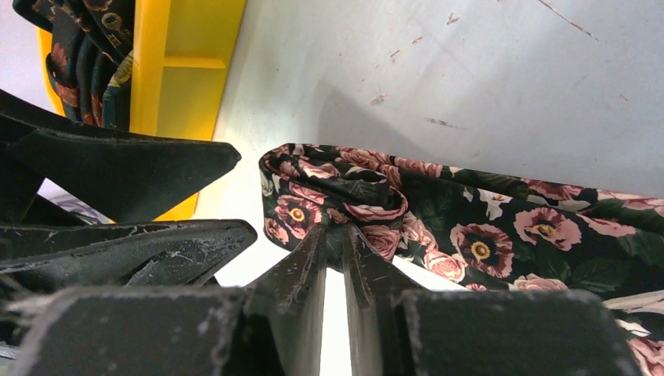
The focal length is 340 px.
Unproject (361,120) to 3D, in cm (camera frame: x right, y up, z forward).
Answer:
(1.3, 3.3, 16.2)

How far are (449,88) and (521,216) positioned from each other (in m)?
0.054

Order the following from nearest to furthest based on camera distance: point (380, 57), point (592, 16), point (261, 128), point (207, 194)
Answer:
point (592, 16) → point (380, 57) → point (261, 128) → point (207, 194)

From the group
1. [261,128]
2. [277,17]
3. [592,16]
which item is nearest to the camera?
[592,16]

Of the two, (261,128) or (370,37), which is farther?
(261,128)

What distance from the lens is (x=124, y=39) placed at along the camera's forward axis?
175 mm

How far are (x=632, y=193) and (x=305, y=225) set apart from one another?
0.389 feet

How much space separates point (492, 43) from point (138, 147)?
0.162 metres

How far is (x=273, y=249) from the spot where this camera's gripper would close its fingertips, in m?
0.105

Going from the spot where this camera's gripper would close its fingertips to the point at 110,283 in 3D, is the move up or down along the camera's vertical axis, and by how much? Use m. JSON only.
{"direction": "down", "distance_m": 0.018}

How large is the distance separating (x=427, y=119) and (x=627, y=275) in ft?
0.270

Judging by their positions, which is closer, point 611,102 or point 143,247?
point 611,102

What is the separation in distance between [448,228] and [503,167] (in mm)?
30

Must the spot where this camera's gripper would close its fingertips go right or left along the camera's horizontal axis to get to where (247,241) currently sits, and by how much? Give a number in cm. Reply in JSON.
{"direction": "left", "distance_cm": 3.6}

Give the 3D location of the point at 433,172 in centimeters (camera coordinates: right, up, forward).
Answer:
(3.9, 0.6, 13.5)

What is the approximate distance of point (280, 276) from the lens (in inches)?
3.41

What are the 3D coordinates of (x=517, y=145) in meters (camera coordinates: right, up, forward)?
(0.064, 0.015, 0.118)

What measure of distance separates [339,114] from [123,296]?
147 mm

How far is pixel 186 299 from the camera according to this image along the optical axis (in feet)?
0.110

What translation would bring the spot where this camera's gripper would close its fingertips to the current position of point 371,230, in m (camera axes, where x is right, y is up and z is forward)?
(0.016, 0.000, -0.006)

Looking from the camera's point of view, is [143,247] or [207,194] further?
[207,194]

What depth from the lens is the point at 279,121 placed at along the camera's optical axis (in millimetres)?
203

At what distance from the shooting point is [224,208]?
0.910 ft

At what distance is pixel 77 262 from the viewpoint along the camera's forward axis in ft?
0.372

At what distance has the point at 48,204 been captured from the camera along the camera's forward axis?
0.537 ft

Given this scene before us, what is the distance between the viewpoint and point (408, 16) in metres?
0.134

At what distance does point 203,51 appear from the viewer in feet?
0.650
